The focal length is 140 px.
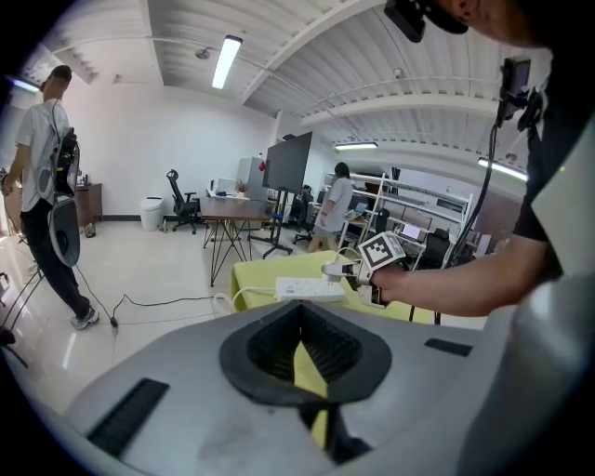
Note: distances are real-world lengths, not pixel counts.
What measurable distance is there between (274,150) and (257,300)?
227.1 cm

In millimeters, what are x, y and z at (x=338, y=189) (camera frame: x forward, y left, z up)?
(1668, -505, 582)

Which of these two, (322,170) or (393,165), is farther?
(322,170)

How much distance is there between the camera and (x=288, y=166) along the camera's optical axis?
1.689 metres

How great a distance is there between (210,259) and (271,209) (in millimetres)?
1150

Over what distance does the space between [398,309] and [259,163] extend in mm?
2947

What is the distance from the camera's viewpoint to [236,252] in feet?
6.562

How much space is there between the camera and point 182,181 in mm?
2250

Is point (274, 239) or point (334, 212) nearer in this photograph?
point (334, 212)

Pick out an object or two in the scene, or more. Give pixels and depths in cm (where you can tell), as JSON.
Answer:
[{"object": "charger", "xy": [334, 277]}, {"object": "strip", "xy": [310, 290], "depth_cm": 40.6}]

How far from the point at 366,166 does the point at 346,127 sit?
161.5cm

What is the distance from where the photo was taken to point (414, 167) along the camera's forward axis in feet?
9.201

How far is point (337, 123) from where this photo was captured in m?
2.842

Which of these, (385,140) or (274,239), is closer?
(274,239)

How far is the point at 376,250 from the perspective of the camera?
27.9cm

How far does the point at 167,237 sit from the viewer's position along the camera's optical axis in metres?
1.804

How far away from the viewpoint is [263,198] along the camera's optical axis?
293.9cm

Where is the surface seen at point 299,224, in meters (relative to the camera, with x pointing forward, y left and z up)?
(2.810, -0.029, 0.226)
